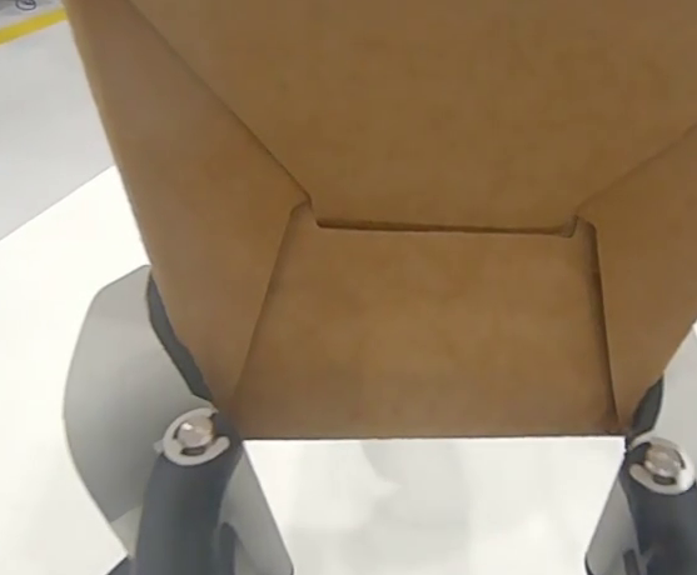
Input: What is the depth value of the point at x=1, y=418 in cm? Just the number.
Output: 30.9
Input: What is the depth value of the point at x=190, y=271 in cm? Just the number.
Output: 8.9
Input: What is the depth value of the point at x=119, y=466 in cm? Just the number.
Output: 9.3
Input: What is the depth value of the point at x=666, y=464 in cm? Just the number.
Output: 8.5
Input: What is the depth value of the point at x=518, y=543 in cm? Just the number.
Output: 27.9
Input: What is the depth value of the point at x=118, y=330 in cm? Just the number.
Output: 10.3
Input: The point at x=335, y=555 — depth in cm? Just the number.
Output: 26.8
